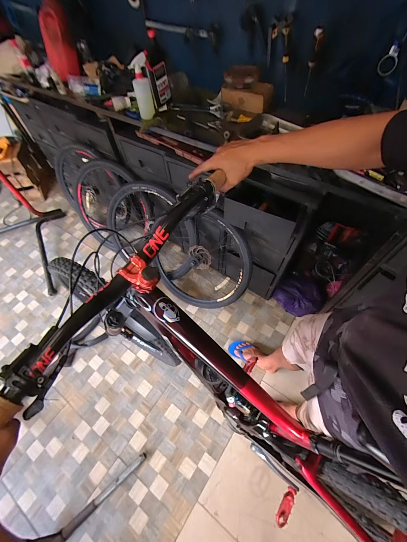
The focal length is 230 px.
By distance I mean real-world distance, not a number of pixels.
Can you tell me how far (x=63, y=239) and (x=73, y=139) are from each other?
0.766 meters

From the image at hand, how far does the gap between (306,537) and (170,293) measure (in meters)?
1.283

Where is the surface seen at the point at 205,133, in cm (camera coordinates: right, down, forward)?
(0.6, -58.6, 100.8)

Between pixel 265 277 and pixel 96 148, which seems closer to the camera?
pixel 265 277

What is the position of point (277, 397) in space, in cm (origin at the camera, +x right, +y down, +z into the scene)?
(38.6, 66.3, 120.2)

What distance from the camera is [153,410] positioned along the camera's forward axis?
1195 mm

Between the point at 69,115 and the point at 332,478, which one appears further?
the point at 69,115

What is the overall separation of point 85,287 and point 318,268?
1281mm

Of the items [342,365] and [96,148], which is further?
[96,148]

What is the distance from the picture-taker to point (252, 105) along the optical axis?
1085 mm

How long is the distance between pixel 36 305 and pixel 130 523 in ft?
4.377

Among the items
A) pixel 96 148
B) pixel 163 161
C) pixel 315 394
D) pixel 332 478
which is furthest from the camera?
pixel 96 148

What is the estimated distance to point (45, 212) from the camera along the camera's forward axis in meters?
1.969

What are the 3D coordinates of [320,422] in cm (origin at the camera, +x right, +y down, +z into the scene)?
(26.8, 34.6, 52.5)

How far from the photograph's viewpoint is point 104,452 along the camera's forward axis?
1109 mm

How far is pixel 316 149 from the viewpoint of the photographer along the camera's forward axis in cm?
42.4

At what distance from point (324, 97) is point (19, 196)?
6.554 ft

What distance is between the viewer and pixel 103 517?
3.184 feet

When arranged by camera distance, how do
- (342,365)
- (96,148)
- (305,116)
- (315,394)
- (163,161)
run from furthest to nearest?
(96,148) > (163,161) > (305,116) > (315,394) > (342,365)

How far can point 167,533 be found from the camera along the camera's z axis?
3.091 feet

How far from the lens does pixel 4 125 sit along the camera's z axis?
77.66 inches

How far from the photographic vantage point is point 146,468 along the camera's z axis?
1060mm

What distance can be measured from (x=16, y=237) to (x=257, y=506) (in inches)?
94.74
